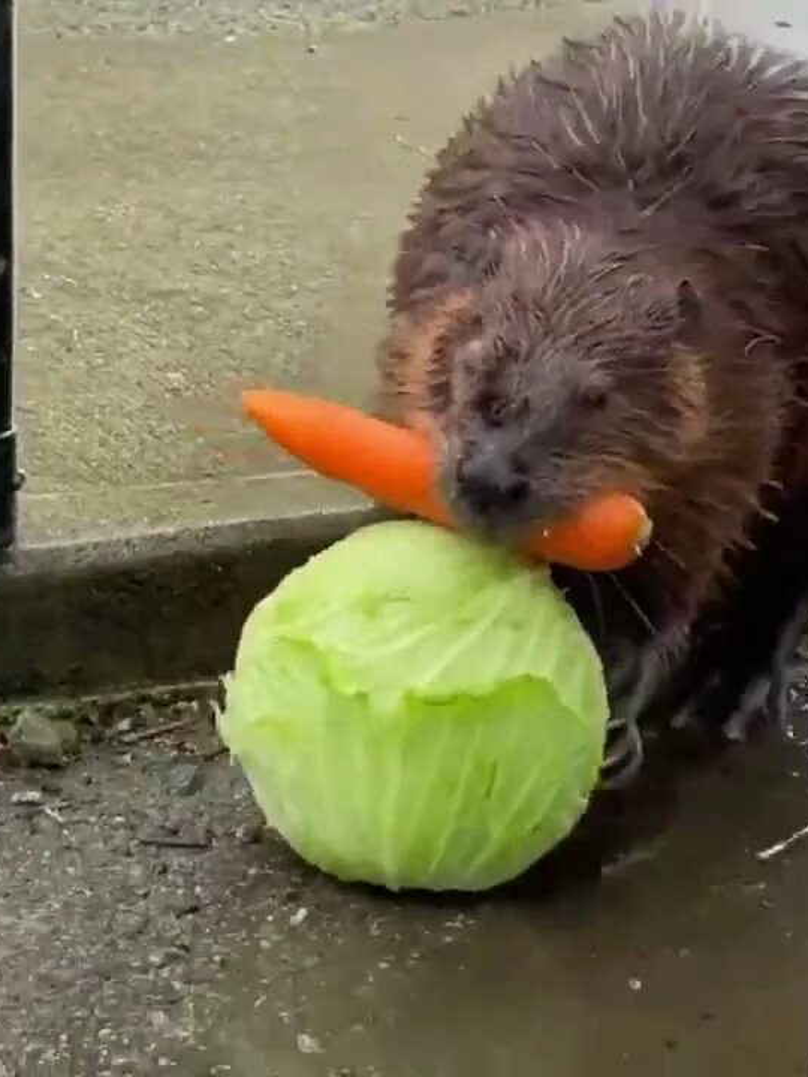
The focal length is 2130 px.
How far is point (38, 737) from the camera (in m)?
2.400
